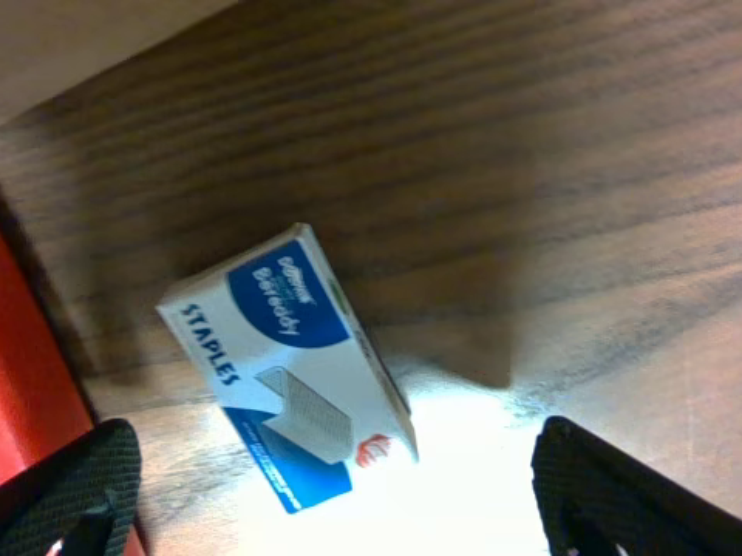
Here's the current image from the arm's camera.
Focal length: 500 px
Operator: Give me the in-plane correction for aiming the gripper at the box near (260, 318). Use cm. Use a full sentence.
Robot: For the TCP to aim directly at the box, the required in-plane correction is 1.3 cm left and 2.7 cm up.
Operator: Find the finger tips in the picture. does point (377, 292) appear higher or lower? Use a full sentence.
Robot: In the picture, point (377, 292) appears higher than the finger tips.
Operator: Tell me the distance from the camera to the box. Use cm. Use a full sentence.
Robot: The range from the camera to the box is 9.0 cm.
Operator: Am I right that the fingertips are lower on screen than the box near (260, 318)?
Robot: Yes.
